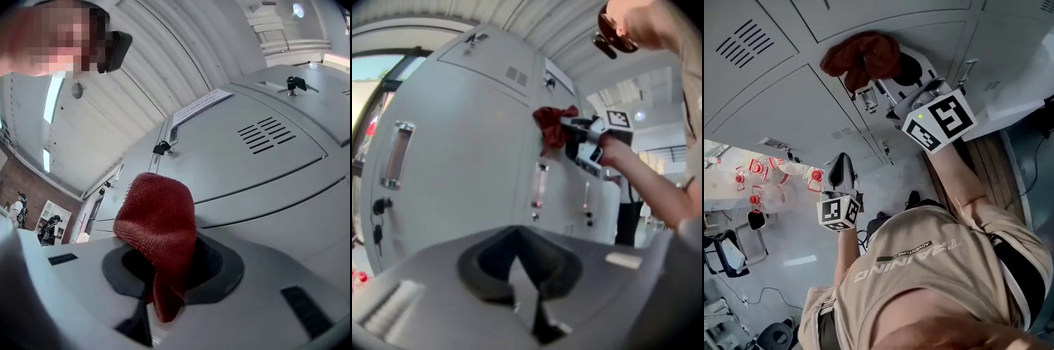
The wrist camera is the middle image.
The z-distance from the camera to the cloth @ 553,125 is 26.7 centimetres.
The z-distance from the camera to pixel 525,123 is 23.7 centimetres.
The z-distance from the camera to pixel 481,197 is 16.7 centimetres.
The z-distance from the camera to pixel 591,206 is 46.7 centimetres.
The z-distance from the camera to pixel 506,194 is 19.7 centimetres.
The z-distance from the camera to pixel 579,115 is 45.7 centimetres.
